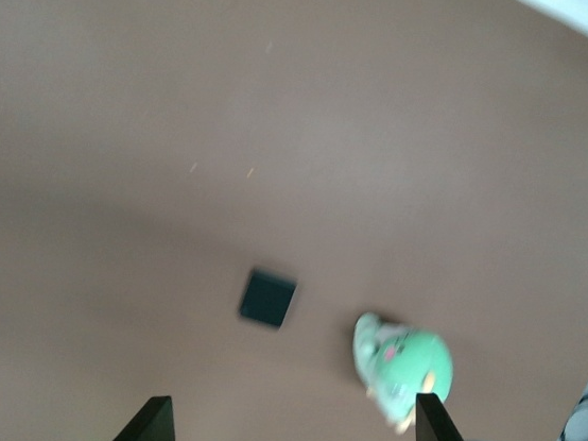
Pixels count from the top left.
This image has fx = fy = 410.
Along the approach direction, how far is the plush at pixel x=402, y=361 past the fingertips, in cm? 34.9 centimetres in the pointing direction.
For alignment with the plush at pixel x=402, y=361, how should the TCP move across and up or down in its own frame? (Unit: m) It's 0.117 metres to the right and 0.121 metres down.
